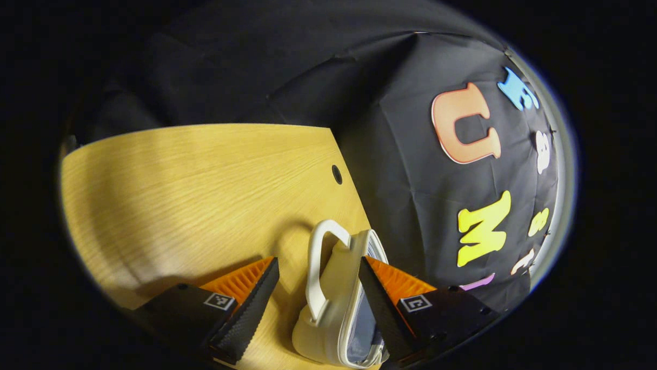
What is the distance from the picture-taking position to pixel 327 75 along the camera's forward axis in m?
0.434

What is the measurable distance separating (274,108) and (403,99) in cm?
42.1

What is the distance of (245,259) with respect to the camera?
105 millimetres

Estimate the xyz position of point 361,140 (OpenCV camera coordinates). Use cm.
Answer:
(10.0, -15.4, 49.8)

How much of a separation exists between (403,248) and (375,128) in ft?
1.622

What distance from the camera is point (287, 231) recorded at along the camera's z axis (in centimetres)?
16.4

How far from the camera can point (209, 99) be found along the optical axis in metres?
0.380

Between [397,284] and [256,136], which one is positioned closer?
[397,284]

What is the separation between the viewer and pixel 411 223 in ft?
1.740

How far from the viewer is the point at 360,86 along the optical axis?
0.438 m

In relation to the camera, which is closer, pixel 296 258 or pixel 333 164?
pixel 296 258

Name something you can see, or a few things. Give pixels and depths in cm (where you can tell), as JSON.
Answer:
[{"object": "suitcase", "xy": [340, 304]}, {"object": "black cloth wall", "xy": [283, 71], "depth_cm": 38.9}]

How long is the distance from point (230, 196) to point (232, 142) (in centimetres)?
5.4

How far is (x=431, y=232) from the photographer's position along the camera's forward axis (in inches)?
20.38

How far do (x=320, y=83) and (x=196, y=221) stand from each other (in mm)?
542

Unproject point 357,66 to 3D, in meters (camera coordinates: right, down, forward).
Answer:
(0.093, -0.418, 0.406)

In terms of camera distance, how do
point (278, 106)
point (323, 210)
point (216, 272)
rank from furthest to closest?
1. point (278, 106)
2. point (323, 210)
3. point (216, 272)

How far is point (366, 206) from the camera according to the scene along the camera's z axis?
0.563 metres
